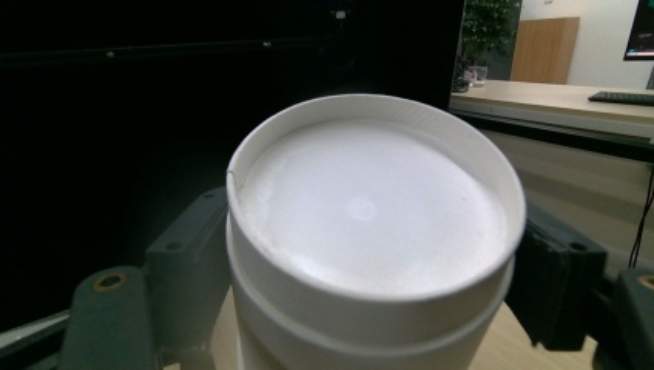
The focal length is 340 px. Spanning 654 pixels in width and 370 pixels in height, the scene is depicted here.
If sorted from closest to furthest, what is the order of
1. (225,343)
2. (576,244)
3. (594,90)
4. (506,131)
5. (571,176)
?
(576,244)
(225,343)
(506,131)
(571,176)
(594,90)

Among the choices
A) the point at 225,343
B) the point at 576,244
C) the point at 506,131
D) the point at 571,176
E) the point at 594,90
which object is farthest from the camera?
the point at 594,90

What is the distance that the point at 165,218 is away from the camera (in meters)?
1.26

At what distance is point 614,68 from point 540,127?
3331 mm

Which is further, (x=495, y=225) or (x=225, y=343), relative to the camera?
(x=225, y=343)

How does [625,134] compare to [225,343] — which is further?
[625,134]

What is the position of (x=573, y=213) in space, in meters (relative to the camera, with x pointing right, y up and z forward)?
(0.982, -0.116, 1.325)

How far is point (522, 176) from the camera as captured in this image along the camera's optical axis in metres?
1.45

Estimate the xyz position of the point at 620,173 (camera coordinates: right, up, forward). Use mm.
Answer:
(1046, 39, 1183)

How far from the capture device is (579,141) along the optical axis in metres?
0.92

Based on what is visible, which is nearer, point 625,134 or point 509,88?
point 625,134

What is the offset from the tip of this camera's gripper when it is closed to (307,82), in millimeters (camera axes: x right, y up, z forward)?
(-86, 424, 1258)

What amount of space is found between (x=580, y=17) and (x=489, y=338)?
437.5 centimetres

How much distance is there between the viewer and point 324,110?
0.10 m

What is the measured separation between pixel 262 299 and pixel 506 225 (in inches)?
2.16

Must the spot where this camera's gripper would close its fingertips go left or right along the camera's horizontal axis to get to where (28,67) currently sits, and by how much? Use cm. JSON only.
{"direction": "left", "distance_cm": 84.1}

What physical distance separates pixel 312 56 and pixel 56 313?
1.34m

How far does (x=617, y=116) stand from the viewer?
3.643 ft

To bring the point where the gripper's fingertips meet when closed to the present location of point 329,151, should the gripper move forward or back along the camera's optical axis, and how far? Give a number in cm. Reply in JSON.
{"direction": "back", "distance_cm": 2.2}

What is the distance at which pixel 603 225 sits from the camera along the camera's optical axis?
1.25 m

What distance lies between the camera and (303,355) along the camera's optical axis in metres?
0.06

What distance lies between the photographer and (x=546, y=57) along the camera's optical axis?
359.3cm

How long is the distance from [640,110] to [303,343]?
1.56 meters

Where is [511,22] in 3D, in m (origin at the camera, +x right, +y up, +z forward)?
(2.190, 1.923, 3.943)

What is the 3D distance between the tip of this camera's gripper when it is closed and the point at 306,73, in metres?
1.33

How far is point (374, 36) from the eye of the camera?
135.8 cm

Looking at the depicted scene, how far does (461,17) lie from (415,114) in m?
1.26
